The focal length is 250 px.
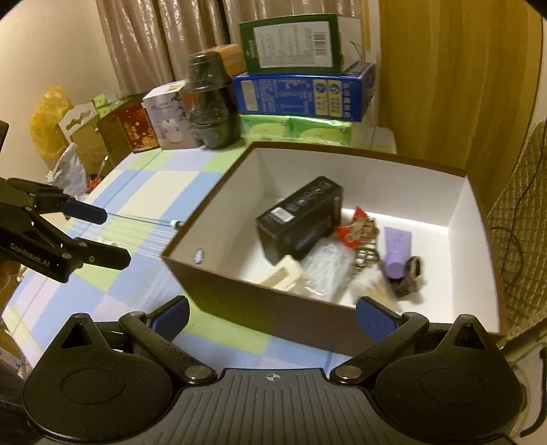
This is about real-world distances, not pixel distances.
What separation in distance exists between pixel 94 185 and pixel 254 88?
1.086m

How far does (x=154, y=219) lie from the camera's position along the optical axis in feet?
1.601

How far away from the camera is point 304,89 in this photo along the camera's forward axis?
44.3 cm

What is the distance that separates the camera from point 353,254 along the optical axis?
1.084 ft

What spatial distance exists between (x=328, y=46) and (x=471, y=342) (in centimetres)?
48.2

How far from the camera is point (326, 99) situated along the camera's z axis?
0.438 metres

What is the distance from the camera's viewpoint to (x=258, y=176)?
43.7 cm

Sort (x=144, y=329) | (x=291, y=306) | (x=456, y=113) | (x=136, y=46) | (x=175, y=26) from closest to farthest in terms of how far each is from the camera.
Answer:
1. (x=144, y=329)
2. (x=291, y=306)
3. (x=456, y=113)
4. (x=175, y=26)
5. (x=136, y=46)

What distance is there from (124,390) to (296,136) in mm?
547

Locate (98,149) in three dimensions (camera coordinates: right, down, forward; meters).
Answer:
(-0.951, -0.483, 1.113)

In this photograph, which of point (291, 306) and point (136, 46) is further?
point (136, 46)

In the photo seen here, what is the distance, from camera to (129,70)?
149.3 cm

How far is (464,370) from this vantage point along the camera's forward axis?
0.155 ft

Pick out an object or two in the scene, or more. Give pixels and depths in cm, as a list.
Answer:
- cream hair clip (283, 274): 30.2 cm
- purple tube (396, 250): 30.9 cm
- black carton (300, 219): 31.5 cm
- black wrapped jar (210, 103): 54.4 cm
- red packet (355, 226): 35.7 cm

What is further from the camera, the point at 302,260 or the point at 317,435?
the point at 302,260

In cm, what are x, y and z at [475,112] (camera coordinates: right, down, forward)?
(56.1, -34.6, 47.7)

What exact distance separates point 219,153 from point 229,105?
0.418 feet

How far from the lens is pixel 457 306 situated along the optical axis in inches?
10.11
